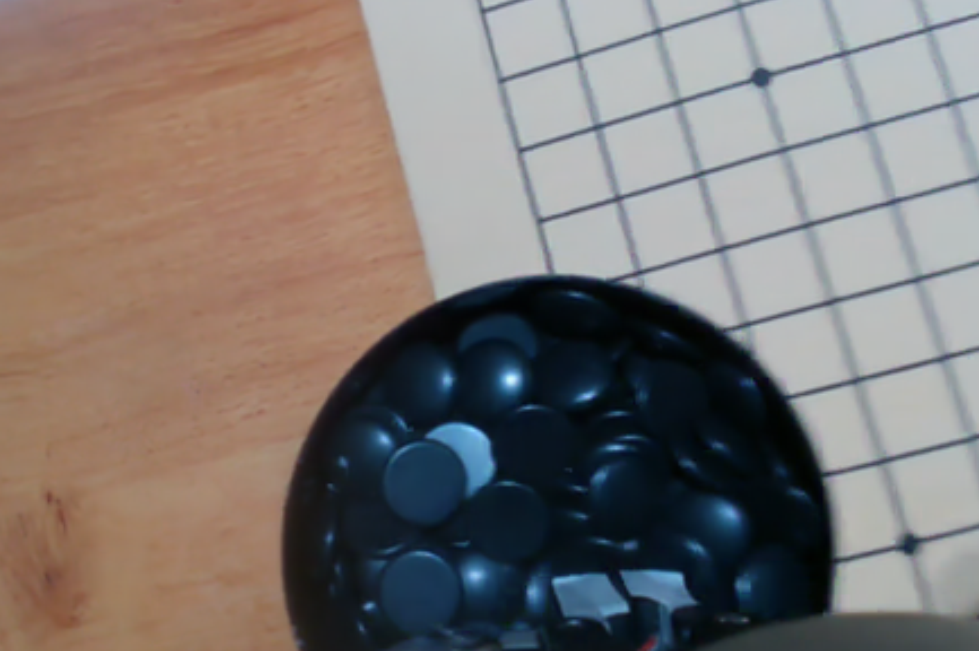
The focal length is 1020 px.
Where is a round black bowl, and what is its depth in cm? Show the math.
Pixel: (557, 439)
Endpoints: (289, 495), (800, 430)
Apparent span = sqrt((800 - 289)^2 + (495 - 430)^2) = 515 px
Physical span ≈ 12.2 cm
Depth = focal length * physical span / apparent span = 1020 * 12.2 / 515 = 24.2 cm
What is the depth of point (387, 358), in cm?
25.7
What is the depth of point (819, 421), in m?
0.280
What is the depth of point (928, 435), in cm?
27.5
